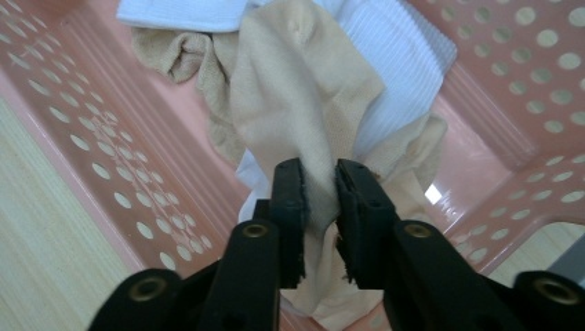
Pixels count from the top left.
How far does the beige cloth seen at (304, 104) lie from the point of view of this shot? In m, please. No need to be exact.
0.12
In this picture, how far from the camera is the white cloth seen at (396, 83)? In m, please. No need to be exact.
0.17
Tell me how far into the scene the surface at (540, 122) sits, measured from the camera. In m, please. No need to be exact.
0.17
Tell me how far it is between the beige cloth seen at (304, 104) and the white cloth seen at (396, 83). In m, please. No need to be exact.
0.08
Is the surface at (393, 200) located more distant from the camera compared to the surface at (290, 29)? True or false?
True
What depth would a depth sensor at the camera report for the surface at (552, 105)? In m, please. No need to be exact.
0.16
